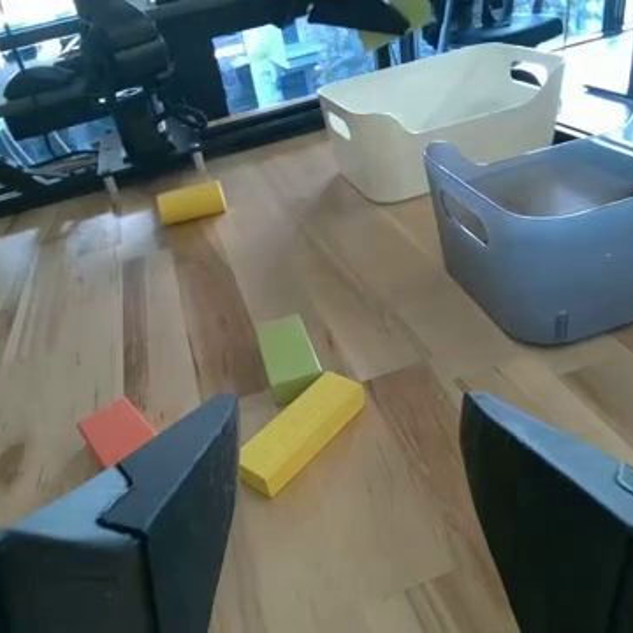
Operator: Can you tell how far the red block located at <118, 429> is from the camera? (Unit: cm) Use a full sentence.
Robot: The red block located at <118, 429> has a depth from the camera of 29.8 cm.
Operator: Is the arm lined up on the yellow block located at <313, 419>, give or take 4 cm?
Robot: nope
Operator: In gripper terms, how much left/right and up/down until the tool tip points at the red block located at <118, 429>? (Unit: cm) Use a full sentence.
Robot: Aligning the claw with the red block located at <118, 429> in the tool frame takes 10.7 cm to the left and 10.4 cm down.
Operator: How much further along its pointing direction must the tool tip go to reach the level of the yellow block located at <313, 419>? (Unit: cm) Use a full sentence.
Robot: For the fingertips to be even with the yellow block located at <313, 419>, the arm must advance 15.0 cm.
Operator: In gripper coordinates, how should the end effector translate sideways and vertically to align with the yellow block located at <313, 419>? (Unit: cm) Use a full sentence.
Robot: To line the gripper up with the yellow block located at <313, 419> in its own frame, it should move 0.5 cm to the left and 9.0 cm down.
